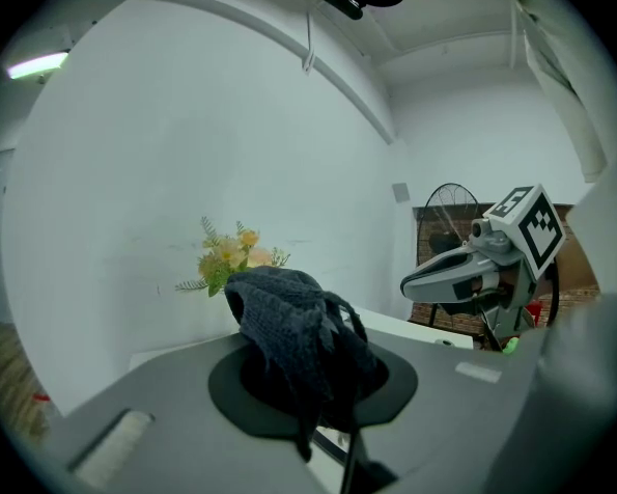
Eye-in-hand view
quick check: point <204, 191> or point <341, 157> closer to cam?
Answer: point <204, 191>
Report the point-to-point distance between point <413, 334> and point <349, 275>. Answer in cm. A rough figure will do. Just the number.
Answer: 50
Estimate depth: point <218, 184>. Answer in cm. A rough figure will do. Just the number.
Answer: 40
